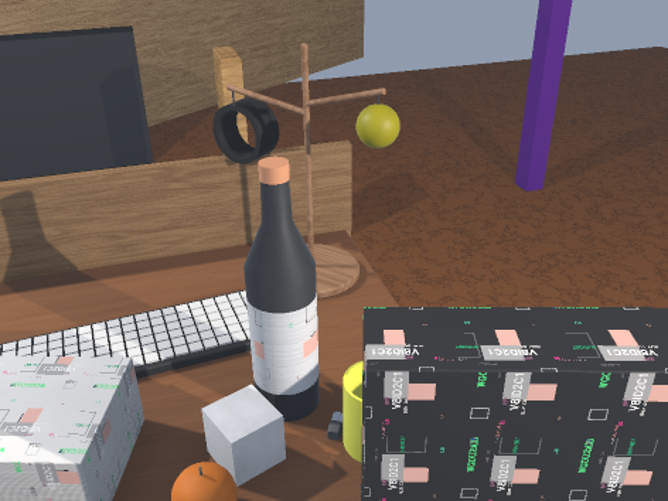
camera range to the surface at column 582, row 435: 38.0 cm
the ball located at column 378, row 126 z distance from camera: 80.8 cm
3D dist the box located at column 27, row 443 to the ball located at column 378, row 126: 52.4 cm
depth at the block located at column 244, row 433: 63.7 cm
d(the surface at column 266, row 252, the block located at column 244, row 433): 18.1 cm
distance the surface at column 582, row 435 to the surface at column 548, row 341: 5.7 cm
depth order the surface at column 548, row 341 vs the box located at column 27, row 443 - farther: the box located at column 27, row 443
depth of the surface at column 254, row 309: 67.4 cm
